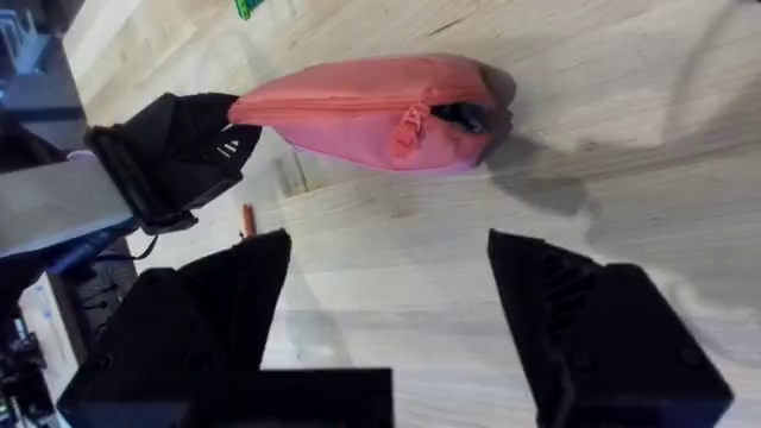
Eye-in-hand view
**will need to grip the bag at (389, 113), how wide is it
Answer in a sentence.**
In reality, the bag at (389, 113) is 7.7 centimeters wide.

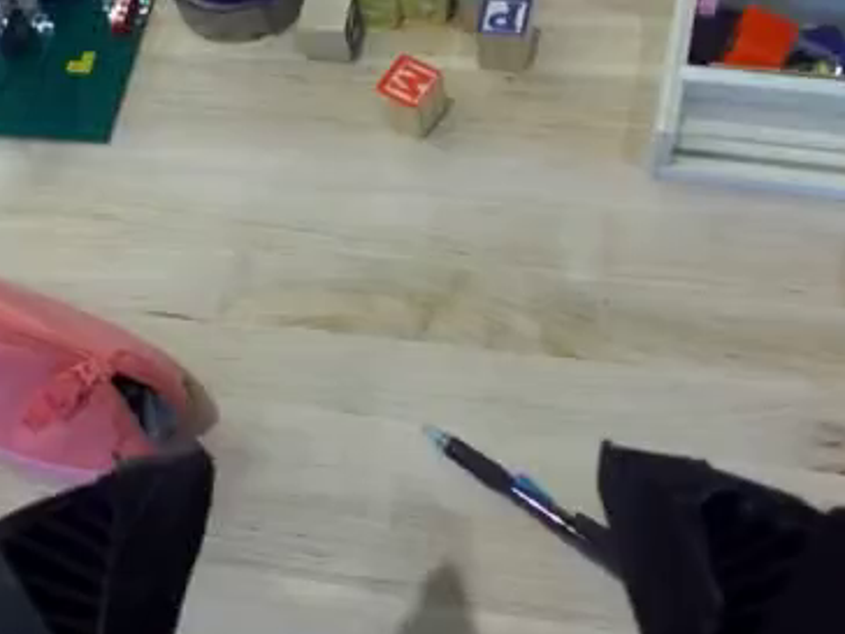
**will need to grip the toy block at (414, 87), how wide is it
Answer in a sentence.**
In reality, the toy block at (414, 87) is 4.0 centimeters wide.

